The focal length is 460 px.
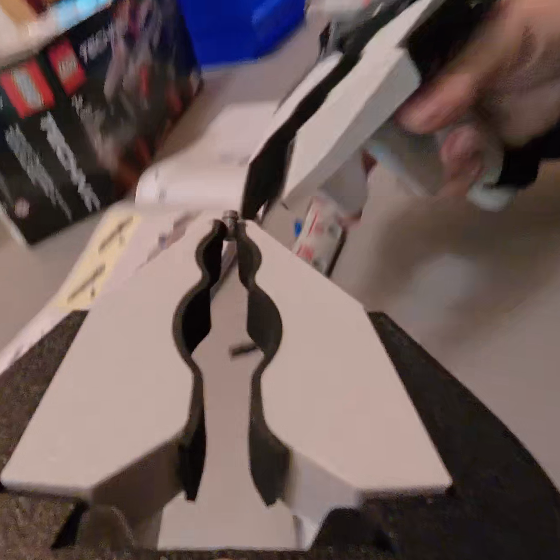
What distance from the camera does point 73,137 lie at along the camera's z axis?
0.361 metres

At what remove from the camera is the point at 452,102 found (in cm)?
18.3

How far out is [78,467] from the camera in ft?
0.209

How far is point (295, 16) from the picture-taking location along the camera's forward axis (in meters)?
0.675

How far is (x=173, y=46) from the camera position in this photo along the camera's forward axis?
0.506m

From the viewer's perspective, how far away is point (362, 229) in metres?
0.308

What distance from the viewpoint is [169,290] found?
0.329 ft

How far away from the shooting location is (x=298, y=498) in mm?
72

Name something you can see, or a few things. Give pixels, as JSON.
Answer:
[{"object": "small dark pin", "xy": [230, 216]}]
